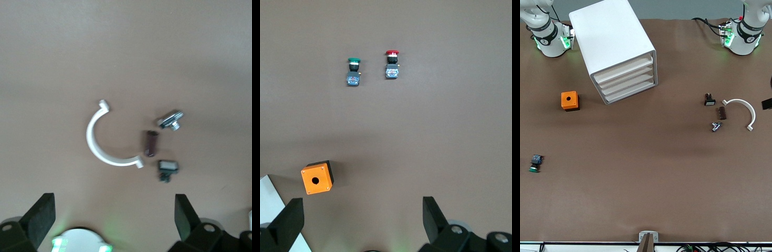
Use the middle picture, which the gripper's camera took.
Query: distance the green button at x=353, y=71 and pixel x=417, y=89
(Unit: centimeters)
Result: I'd say 20 cm.
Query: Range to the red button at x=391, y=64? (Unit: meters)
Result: Roughly 0.60 m from the viewpoint.
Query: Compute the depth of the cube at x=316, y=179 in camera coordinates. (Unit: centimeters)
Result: Close to 61 cm.
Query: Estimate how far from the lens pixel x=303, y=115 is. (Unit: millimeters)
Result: Pixel x=303, y=115 sits about 631 mm away.
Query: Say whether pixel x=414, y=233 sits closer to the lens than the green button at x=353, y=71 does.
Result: no
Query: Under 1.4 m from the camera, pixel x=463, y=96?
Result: yes
